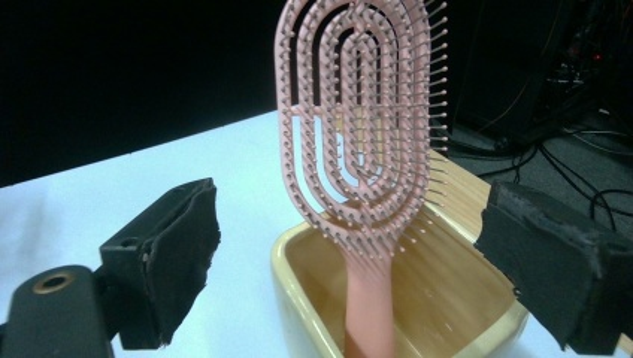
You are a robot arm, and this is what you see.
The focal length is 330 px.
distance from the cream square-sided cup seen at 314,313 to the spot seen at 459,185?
Approximately 29.0 centimetres.

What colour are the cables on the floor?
The cables on the floor are black.

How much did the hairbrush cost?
Can't tell from the photo.

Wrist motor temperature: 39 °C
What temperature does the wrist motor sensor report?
The wrist motor sensor reports 39 °C.

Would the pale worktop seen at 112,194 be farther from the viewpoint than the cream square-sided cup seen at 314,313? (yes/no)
Yes.

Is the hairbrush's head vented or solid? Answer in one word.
Vented

